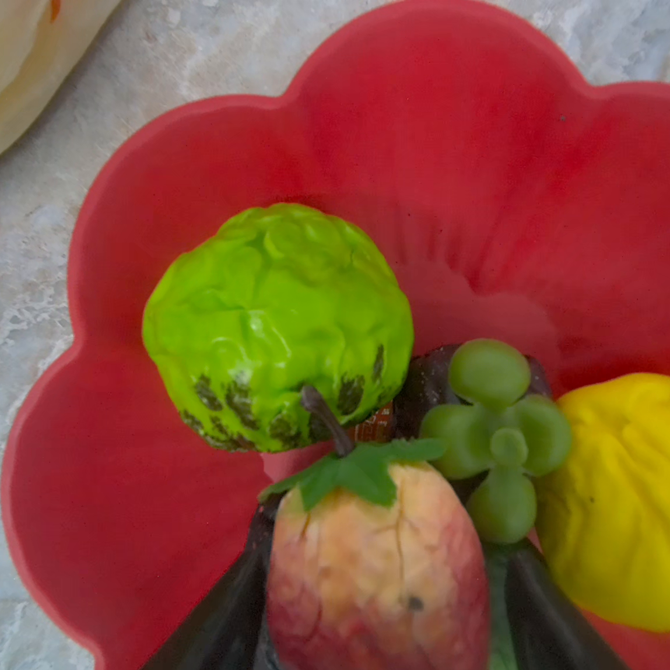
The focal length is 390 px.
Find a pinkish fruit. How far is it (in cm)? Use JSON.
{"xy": [377, 589], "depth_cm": 7.3}
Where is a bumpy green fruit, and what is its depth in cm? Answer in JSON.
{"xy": [280, 309], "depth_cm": 8.8}
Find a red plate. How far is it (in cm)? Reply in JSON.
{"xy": [587, 222], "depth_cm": 13.7}
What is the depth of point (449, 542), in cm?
7.9
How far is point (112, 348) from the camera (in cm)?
12.0
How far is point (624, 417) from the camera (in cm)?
11.1
